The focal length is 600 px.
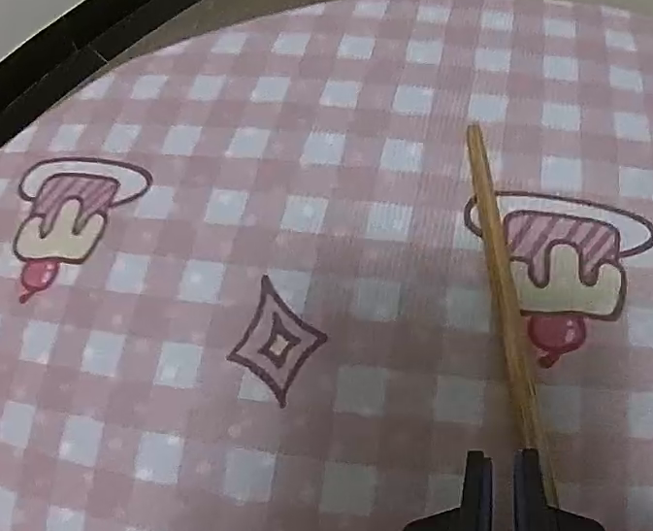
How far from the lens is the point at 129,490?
0.137m

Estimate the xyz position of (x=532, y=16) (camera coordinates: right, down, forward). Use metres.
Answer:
(0.073, -0.097, 0.207)

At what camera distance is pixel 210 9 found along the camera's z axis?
4.556ft

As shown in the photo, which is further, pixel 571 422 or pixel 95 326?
pixel 95 326

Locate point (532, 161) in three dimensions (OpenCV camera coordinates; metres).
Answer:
(0.060, -0.032, 0.171)

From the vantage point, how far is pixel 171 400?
14.7 cm

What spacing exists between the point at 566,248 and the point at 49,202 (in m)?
0.163

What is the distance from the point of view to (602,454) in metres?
0.126

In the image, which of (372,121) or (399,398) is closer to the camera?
(399,398)

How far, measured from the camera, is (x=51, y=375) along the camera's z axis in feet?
0.509

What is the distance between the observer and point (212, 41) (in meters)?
0.216

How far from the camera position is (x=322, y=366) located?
14.7 centimetres

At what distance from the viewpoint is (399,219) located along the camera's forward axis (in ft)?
0.542

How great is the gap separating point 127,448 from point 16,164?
0.117 meters

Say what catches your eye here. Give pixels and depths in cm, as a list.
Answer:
- tablecloth (109, 400): 14.9 cm
- chopstick (502, 293): 14.9 cm

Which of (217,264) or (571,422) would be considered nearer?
(571,422)

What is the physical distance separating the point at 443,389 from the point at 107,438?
0.088 meters

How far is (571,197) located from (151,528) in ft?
0.474
